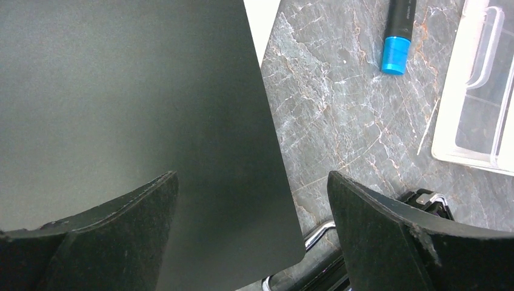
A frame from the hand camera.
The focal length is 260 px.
1. How far from the camera would you say the blue-capped marker is? Answer in a sentence.
By my estimate, the blue-capped marker is 25.2 cm from the camera.
2. Determine the left-right offset of the blue-capped marker from the fingertips. Answer in a sentence.
Laterally, the blue-capped marker lies away from the gripper tips by 14.3 cm to the right.
